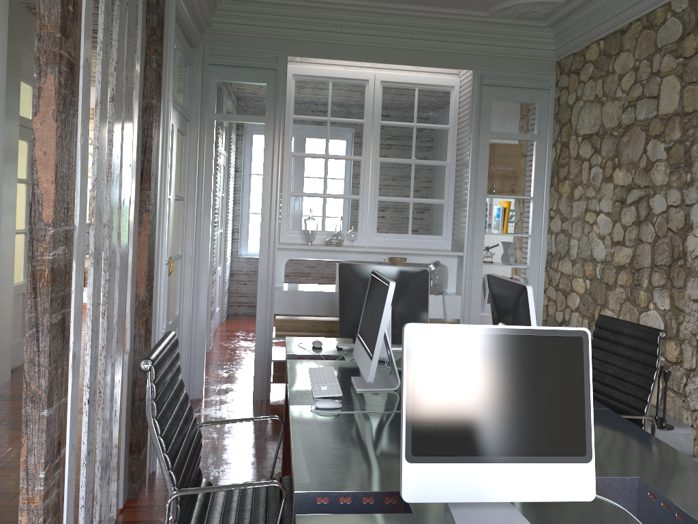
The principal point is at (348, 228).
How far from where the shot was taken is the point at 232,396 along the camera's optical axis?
15.5 feet

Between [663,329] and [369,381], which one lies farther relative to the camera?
[663,329]

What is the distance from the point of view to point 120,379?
9.02 ft

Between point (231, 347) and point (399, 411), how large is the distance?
4.35 metres

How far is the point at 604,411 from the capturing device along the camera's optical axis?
7.94ft

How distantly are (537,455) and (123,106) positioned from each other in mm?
2110

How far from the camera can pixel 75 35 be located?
5.99ft

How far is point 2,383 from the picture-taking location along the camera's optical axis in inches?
187

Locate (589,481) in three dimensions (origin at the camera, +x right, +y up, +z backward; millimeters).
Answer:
(588, -619, -1478)

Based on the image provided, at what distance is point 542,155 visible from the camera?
4.88 metres

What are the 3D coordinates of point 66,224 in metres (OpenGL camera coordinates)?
(-0.85, 0.01, -1.82)

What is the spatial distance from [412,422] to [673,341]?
2.47 m

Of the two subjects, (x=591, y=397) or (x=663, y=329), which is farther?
(x=663, y=329)

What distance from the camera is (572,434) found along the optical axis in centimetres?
149

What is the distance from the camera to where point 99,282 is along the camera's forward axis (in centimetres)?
234

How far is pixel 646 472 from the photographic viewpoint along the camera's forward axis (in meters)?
1.84

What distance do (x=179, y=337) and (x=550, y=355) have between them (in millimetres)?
3421

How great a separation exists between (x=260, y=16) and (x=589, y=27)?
2.39 m

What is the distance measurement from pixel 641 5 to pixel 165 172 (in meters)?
2.98

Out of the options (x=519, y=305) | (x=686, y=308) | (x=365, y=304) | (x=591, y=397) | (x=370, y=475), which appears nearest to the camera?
(x=591, y=397)

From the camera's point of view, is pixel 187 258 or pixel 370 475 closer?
pixel 370 475

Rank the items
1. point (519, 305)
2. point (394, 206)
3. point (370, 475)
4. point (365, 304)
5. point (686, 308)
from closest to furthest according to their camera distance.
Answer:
point (370, 475) → point (519, 305) → point (365, 304) → point (686, 308) → point (394, 206)

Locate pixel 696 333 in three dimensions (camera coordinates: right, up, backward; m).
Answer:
(1.80, -0.54, -3.13)
